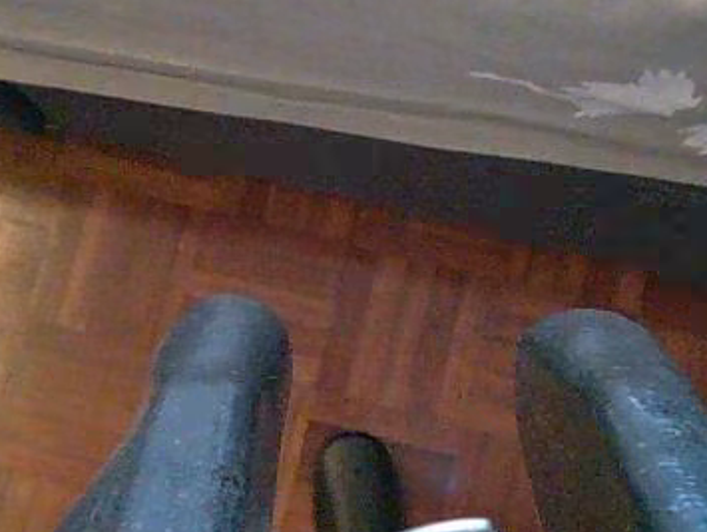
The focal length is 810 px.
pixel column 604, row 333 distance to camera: 9 cm
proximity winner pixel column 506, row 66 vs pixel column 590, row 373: pixel column 590, row 373
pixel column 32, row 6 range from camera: 41 cm
